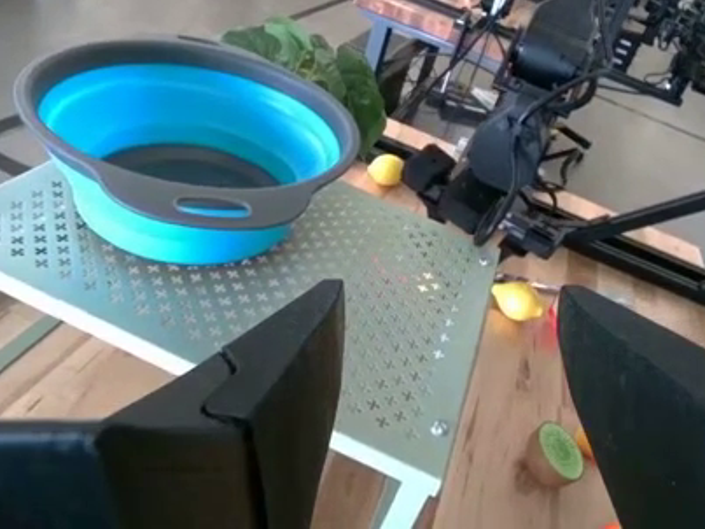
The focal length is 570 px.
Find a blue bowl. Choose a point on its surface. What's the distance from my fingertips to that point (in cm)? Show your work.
Where the fingertips would meet: pixel (451, 317), depth ≈ 11.0 cm
Blue bowl: pixel (195, 141), depth ≈ 43.0 cm
Ahead = object depth - fingertip depth = 43.0 - 11.0 = 32.0 cm
Right of the fingertips ≈ -16.5 cm
Down from the fingertips ≈ -7.8 cm
Straight-line distance = √(ahead² + right² + down²) = √(32.0² + (-16.5)² + (-7.8)²) = 36.8 cm
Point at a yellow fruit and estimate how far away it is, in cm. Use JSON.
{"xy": [385, 169], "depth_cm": 77.7}
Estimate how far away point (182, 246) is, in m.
0.326
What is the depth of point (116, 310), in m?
0.304
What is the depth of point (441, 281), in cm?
40.8
